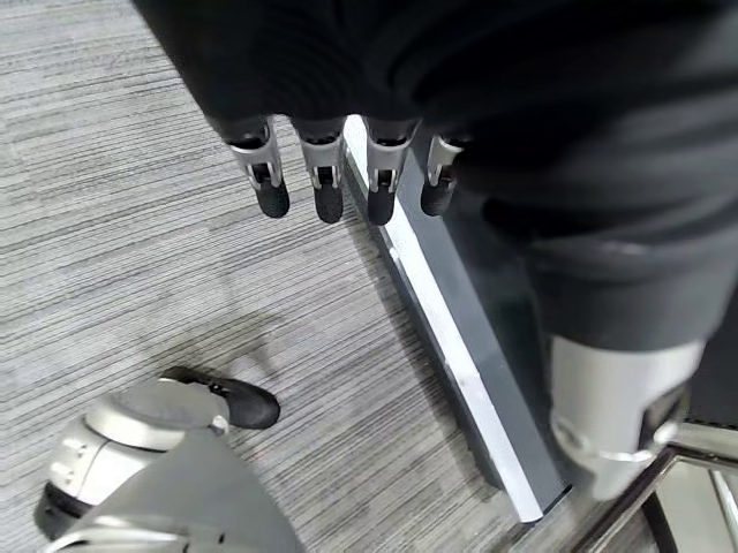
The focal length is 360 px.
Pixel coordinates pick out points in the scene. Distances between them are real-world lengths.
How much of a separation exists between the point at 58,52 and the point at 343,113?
745mm

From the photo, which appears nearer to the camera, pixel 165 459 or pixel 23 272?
pixel 165 459

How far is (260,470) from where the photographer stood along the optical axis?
583 mm

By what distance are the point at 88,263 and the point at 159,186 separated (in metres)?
0.155

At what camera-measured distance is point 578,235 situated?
0.051 m

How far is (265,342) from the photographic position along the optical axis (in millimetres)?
607

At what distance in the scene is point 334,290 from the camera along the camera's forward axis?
663 millimetres

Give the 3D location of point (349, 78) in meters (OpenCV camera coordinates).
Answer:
(-0.005, -0.040, 0.067)

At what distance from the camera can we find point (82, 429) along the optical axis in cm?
25.7

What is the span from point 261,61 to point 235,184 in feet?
2.018

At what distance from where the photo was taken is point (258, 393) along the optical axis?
1.897 ft

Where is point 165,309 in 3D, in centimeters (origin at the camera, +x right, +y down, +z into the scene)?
(-32.5, 2.0, 55.9)

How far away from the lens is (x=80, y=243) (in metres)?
0.530

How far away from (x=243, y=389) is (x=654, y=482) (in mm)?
750

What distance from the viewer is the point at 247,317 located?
0.601 metres

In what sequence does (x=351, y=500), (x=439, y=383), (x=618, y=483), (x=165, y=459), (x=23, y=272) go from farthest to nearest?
(x=439, y=383) > (x=351, y=500) > (x=23, y=272) > (x=165, y=459) > (x=618, y=483)

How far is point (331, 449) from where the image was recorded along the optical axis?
0.628 meters

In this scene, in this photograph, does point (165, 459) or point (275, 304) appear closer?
point (165, 459)

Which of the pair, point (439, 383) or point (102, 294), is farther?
point (439, 383)

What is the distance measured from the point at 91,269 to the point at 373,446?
0.530 meters

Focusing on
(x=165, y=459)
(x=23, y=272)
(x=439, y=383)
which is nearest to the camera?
(x=165, y=459)

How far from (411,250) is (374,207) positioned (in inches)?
15.39

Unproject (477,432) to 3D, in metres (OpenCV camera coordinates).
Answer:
(0.160, 0.217, 0.576)
